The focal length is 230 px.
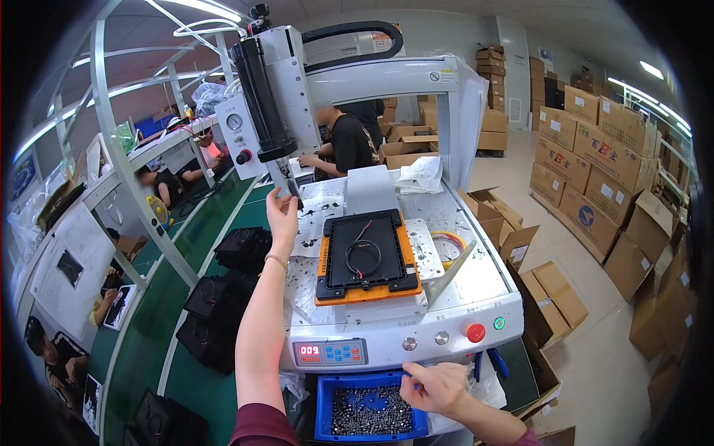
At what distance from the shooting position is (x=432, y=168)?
2.048ft

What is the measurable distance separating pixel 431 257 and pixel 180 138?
1041mm

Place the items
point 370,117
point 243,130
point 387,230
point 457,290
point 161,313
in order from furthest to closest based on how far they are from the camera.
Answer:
1. point 370,117
2. point 161,313
3. point 243,130
4. point 387,230
5. point 457,290

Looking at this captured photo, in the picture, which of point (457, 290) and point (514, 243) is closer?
point (457, 290)

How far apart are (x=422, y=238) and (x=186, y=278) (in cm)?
82.9

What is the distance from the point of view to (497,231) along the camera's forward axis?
2.934 feet

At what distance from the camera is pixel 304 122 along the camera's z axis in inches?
16.18

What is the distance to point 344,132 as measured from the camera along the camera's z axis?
1.12 m

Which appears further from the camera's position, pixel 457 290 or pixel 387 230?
pixel 387 230

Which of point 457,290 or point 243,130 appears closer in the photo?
point 457,290

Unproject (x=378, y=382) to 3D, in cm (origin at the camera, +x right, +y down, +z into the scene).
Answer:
(4.1, 27.4, 36.6)

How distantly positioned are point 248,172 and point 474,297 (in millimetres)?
591

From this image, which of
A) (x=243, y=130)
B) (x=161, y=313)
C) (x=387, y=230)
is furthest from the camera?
(x=161, y=313)

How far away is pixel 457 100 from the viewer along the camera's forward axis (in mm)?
457

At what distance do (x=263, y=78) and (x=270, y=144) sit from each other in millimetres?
132

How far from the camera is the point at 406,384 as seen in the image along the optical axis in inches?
9.35

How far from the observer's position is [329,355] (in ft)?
1.03

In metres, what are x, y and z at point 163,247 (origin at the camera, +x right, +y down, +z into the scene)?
(-0.649, 0.035, 0.565)

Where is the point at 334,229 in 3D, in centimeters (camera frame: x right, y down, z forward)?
(-4.0, -1.3, 42.4)

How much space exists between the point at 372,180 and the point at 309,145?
0.21m

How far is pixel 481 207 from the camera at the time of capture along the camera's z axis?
105.3 centimetres

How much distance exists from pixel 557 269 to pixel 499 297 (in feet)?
3.94

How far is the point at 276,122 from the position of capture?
1.200ft
